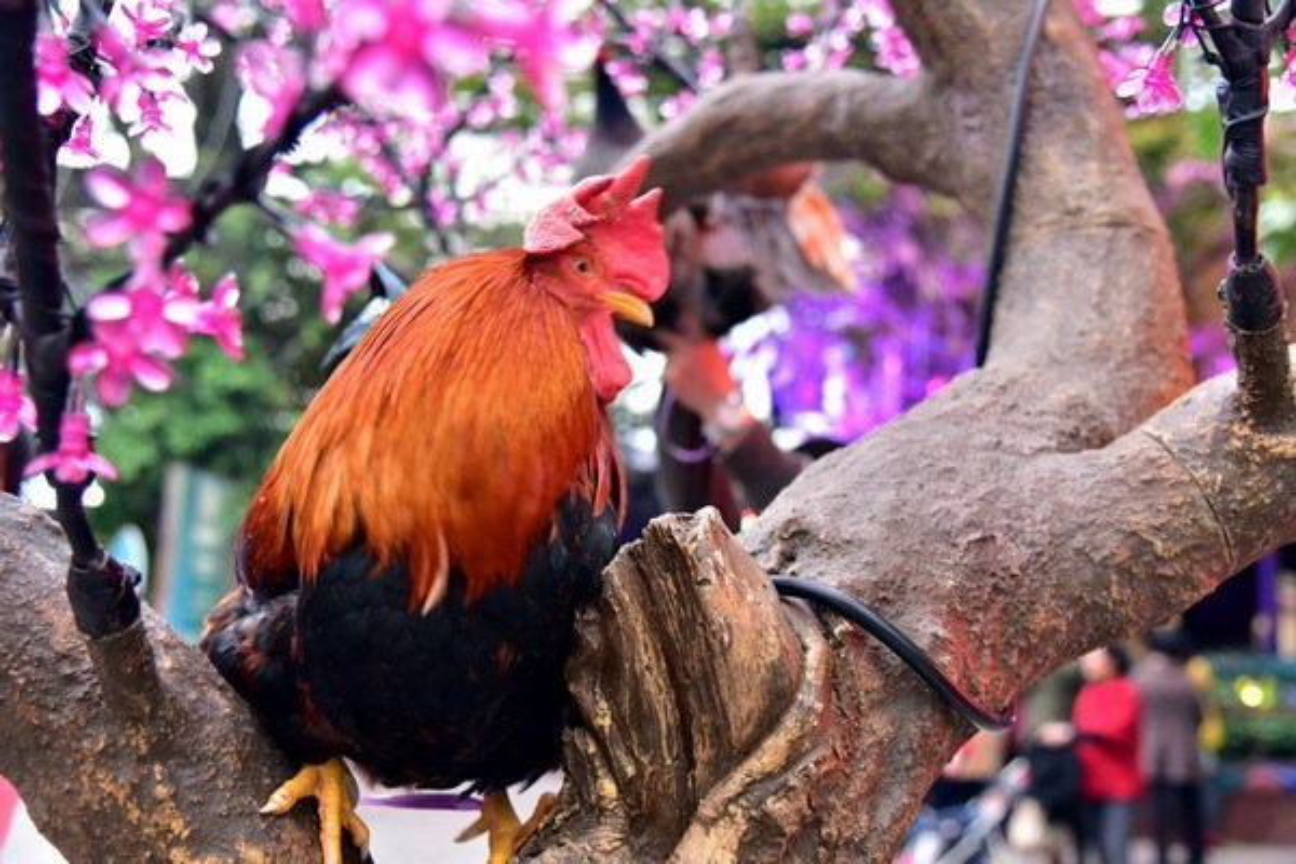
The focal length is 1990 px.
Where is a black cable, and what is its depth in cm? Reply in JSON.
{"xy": [897, 646], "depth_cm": 105.8}
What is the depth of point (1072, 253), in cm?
136.5
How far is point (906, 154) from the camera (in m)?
1.557
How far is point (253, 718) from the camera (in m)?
1.026
